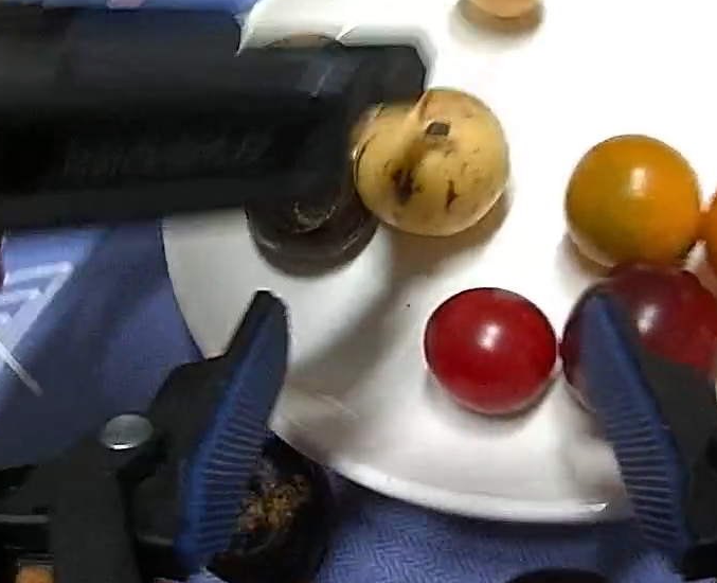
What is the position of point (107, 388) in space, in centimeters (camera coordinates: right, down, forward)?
(-9.0, 3.8, 22.2)

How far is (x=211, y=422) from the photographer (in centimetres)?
9.1

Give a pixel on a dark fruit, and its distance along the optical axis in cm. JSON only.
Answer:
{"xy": [309, 234], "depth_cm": 19.5}

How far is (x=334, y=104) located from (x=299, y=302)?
0.12 metres

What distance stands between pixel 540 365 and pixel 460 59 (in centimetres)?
13.6

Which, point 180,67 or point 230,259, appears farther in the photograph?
point 230,259

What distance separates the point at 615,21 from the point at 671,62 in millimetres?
31

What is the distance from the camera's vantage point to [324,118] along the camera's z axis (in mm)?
91

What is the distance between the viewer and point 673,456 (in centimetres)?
7.7

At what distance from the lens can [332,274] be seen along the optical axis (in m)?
0.21

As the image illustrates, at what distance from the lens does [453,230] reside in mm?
184

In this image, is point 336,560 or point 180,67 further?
point 336,560

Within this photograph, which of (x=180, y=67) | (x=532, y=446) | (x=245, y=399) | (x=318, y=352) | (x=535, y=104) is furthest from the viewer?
(x=535, y=104)

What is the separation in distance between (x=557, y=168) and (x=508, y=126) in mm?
26

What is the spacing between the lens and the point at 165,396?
0.10 metres

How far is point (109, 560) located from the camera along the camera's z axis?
6.5 centimetres

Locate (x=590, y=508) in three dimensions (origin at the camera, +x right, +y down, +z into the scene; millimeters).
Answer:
(46, 47, 124)

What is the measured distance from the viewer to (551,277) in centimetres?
18.5
